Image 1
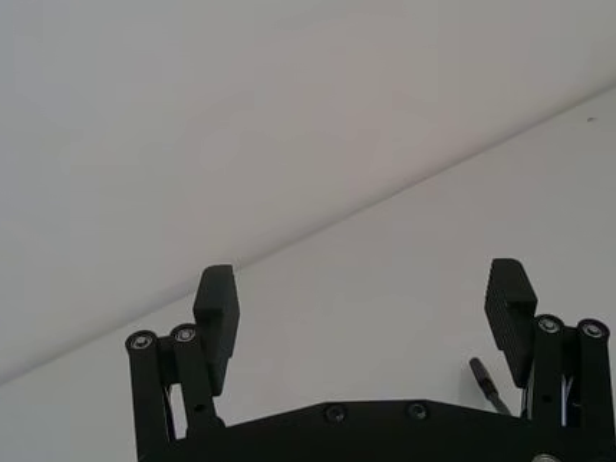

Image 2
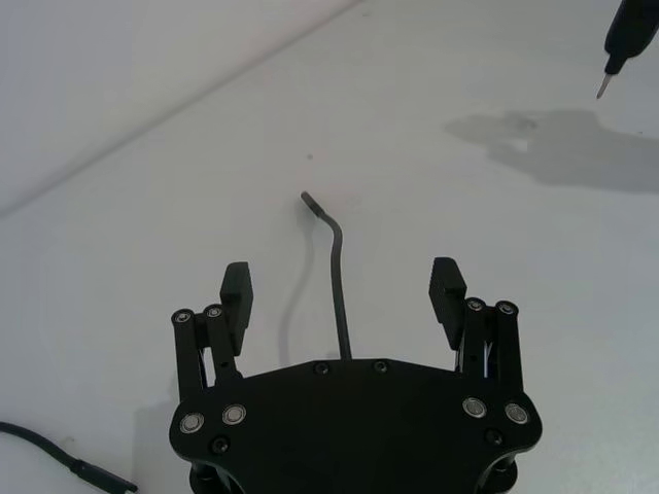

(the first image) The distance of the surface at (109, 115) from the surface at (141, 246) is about 12 cm.
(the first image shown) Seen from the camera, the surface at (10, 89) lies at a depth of 41 cm.
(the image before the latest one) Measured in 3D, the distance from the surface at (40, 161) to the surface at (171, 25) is 14 cm.
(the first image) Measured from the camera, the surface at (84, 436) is 47 cm away.
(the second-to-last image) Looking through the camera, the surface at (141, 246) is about 51 cm away.
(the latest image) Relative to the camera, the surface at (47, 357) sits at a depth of 36 cm.
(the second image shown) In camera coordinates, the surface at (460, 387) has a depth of 11 cm.
